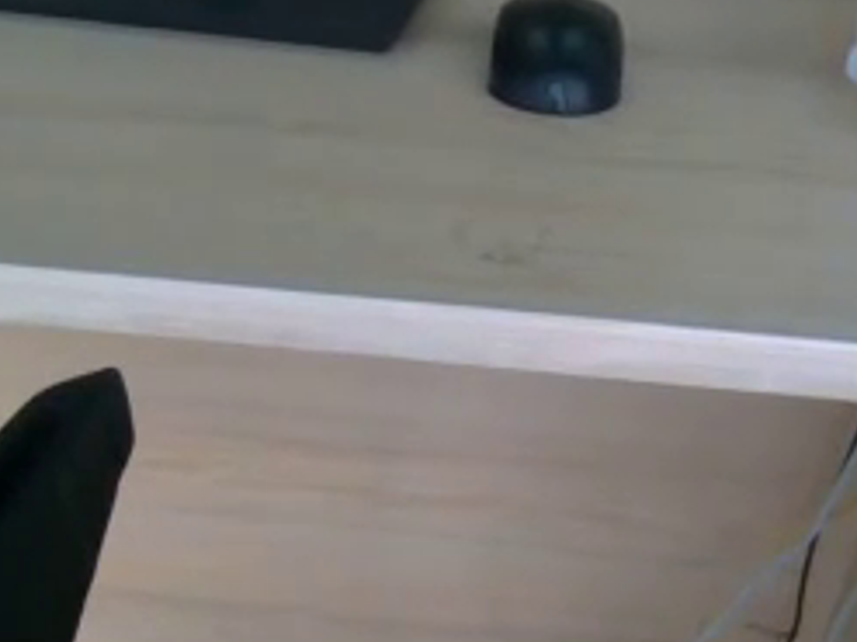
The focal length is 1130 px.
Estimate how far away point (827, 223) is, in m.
0.351
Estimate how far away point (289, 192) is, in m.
0.341
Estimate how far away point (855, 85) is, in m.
0.456
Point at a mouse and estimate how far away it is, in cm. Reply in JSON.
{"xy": [553, 50], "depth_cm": 40.8}
